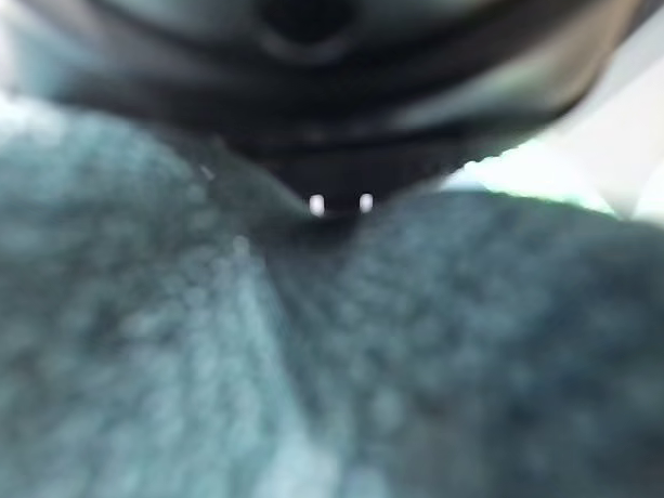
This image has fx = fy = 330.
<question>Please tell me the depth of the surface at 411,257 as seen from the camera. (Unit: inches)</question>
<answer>~1.6 inches</answer>
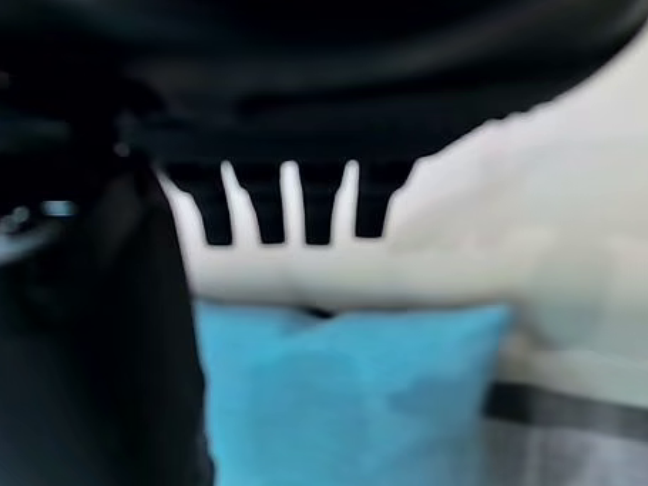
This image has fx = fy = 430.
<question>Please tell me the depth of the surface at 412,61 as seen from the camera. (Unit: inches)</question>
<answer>~2.3 inches</answer>
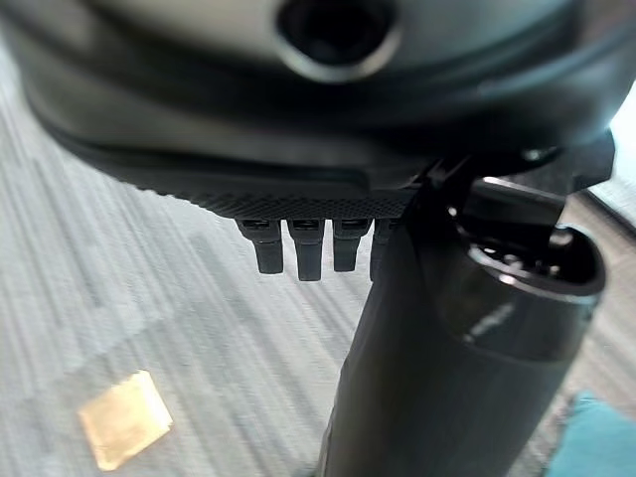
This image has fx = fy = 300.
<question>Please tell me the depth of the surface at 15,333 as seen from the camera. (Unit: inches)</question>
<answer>~19.8 inches</answer>
